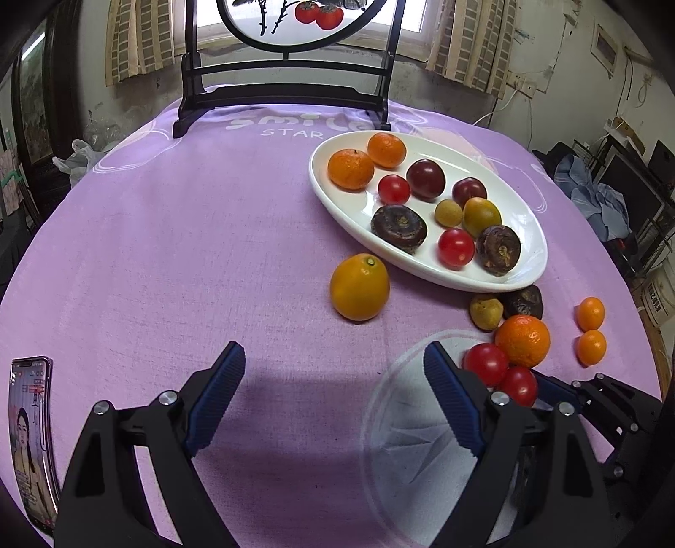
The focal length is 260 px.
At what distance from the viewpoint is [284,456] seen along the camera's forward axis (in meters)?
0.110

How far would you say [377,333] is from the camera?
0.161m

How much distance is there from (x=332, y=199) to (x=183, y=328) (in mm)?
159

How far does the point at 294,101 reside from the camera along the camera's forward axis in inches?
14.59

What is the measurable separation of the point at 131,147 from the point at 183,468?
44.7cm

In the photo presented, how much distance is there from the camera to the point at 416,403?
0.135m

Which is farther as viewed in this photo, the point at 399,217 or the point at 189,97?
the point at 189,97

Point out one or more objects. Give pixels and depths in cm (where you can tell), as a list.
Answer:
- phone (32,439)
- cherry tomato (518,386): 12.1 cm
- round painted screen (287,63): 31.3 cm
- white oval plate (484,172): 28.5 cm
- mandarin (522,340): 13.3 cm
- yellow-green fruit (486,311): 16.0 cm

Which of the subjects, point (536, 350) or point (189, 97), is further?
point (189, 97)

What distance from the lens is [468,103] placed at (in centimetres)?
83.1

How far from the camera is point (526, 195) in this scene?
1.037 feet

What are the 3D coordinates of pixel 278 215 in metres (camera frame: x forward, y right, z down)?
(0.217, -0.048, -0.054)

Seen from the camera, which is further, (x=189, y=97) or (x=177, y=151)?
(x=189, y=97)

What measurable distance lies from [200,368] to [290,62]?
1.453 feet

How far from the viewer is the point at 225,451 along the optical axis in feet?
0.348

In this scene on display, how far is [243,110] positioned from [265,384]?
45.8 centimetres

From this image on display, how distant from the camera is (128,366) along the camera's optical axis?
121 mm

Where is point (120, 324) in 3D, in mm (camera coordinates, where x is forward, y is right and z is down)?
(135, -150, 33)
